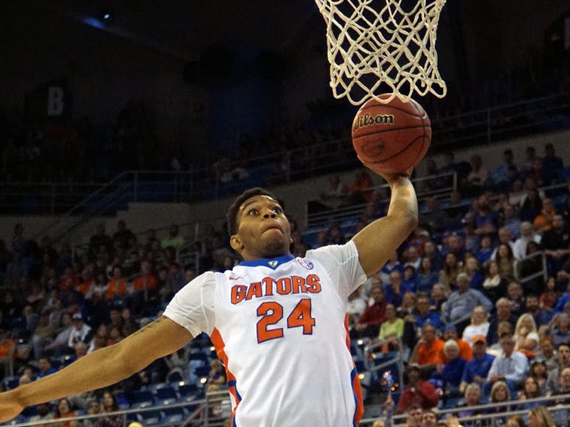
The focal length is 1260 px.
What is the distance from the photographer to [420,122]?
5303mm

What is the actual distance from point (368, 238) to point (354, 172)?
1620cm

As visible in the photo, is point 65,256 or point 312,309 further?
point 65,256

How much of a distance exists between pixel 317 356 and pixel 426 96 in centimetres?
1674

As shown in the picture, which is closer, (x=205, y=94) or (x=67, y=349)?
(x=67, y=349)

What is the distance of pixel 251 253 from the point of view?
4.71 metres

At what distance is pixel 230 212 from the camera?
15.7 ft

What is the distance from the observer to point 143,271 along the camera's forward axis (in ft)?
63.9

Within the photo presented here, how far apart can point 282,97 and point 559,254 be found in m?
11.7

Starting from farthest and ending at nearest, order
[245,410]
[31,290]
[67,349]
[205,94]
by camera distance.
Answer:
[205,94]
[31,290]
[67,349]
[245,410]

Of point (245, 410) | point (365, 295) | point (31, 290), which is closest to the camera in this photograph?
point (245, 410)

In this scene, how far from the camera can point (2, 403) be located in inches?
176

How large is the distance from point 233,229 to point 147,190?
19.4 meters

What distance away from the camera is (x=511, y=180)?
1700 centimetres

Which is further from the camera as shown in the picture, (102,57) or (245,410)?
(102,57)

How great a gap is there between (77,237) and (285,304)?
19518 millimetres

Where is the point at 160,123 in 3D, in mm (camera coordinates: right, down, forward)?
(-2551, -1847, 25935)

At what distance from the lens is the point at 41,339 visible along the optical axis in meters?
18.8

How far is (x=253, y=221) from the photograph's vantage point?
4667 millimetres

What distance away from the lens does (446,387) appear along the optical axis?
12.6m

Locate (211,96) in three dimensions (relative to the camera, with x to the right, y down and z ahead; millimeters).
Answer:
(-1469, -2356, 25403)

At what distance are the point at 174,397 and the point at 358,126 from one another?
36.0ft

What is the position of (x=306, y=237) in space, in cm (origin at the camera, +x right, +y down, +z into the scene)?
(33, 37, 1956)
